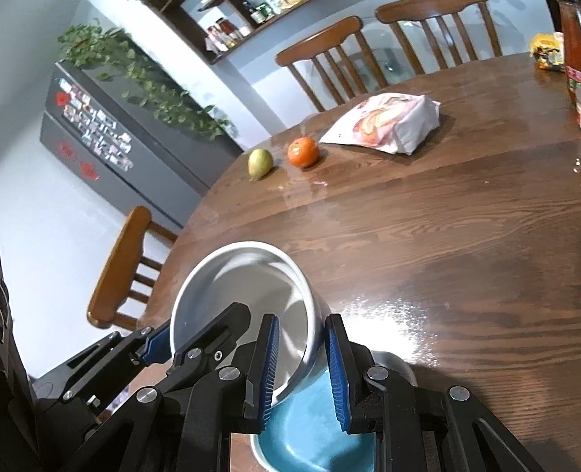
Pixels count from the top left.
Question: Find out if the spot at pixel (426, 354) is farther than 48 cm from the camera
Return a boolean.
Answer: false

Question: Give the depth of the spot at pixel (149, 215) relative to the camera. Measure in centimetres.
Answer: around 82 cm

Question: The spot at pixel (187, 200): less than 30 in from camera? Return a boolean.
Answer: false

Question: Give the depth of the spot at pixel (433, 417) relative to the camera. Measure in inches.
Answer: around 2 in

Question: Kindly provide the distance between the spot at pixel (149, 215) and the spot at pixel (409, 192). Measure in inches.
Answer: around 31 in

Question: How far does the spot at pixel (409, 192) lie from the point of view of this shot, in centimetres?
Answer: around 33 cm

